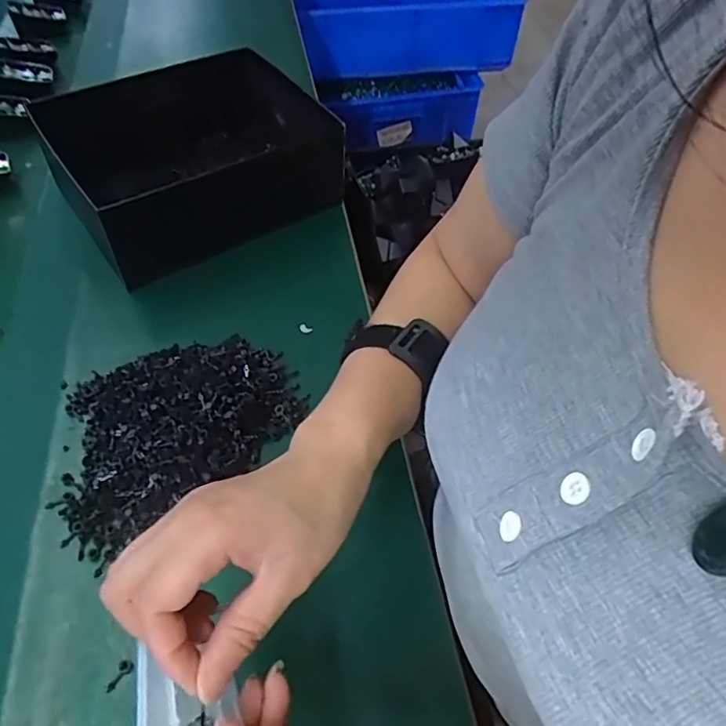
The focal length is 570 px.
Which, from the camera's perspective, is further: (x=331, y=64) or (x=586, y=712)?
(x=331, y=64)

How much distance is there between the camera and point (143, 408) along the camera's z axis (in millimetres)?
403

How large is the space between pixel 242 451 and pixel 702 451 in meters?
0.293

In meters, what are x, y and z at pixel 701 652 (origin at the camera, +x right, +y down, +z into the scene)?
(0.101, 0.086, 0.171)

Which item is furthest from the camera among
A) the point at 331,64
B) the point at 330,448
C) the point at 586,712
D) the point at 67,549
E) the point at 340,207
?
the point at 331,64

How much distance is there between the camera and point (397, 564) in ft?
1.128

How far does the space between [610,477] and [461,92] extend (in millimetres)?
1121

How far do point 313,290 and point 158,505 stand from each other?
0.324 metres

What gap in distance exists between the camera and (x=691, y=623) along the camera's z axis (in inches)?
6.83

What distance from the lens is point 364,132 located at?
46.28 inches

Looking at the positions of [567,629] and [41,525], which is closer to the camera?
[567,629]

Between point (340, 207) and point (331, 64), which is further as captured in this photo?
point (331, 64)

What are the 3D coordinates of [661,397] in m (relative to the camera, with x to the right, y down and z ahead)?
(0.093, 0.011, 0.179)

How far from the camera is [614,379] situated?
0.201 m

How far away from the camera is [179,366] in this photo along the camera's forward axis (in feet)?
1.377

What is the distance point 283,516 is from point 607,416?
0.141 metres

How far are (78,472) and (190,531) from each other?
185mm

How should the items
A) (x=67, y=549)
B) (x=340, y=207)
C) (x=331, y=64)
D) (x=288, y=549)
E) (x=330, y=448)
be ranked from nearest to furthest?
(x=288, y=549) → (x=330, y=448) → (x=67, y=549) → (x=340, y=207) → (x=331, y=64)

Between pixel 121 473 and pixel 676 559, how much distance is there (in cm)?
32.7

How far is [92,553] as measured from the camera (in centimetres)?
35.3

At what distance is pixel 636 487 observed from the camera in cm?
18.4

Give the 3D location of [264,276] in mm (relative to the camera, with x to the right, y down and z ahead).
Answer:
(-100, -88, 582)

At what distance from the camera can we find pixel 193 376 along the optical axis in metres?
0.416
